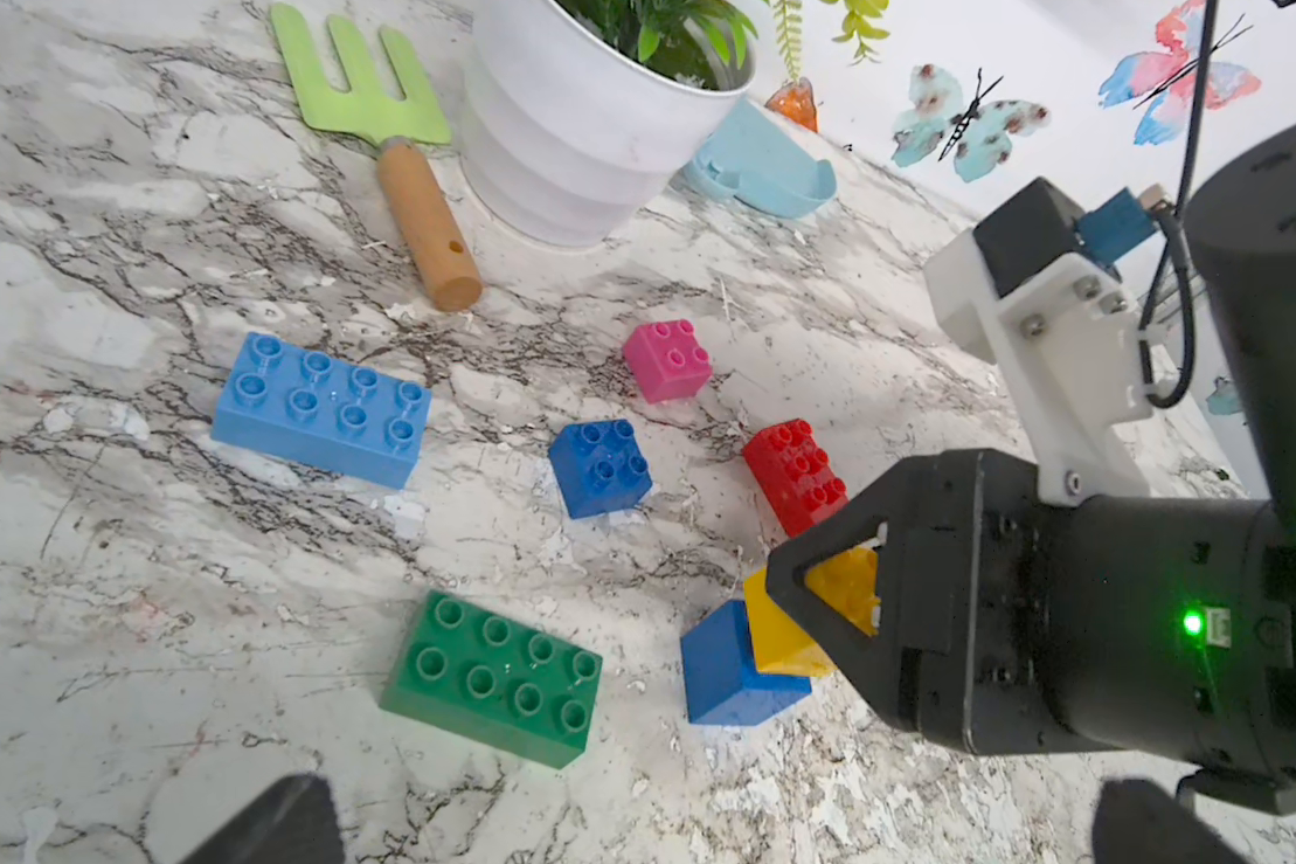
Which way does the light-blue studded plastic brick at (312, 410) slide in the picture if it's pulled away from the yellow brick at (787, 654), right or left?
left
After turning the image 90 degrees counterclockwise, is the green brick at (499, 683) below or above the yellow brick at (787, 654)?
below
